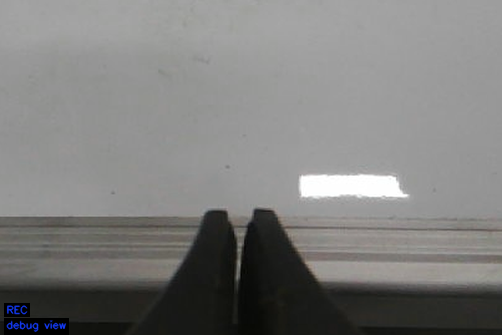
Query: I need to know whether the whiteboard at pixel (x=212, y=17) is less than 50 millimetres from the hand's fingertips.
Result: Nope
